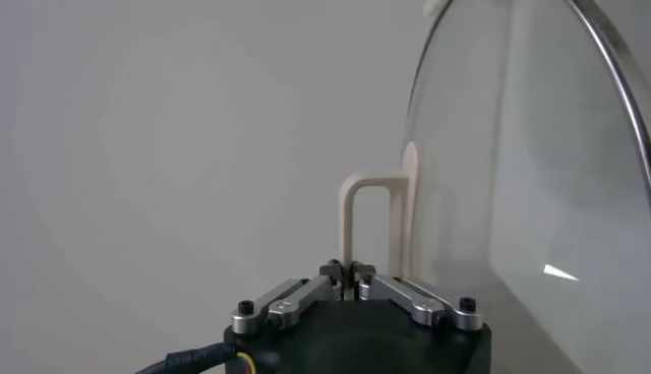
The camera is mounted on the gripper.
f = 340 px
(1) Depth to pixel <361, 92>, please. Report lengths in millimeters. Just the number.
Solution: 562
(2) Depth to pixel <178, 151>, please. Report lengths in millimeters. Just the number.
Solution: 602
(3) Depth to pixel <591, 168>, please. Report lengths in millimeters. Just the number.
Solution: 349
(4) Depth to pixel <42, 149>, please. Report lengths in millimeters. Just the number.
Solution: 617
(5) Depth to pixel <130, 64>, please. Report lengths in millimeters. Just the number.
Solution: 571
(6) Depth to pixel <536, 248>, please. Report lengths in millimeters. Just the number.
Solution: 456
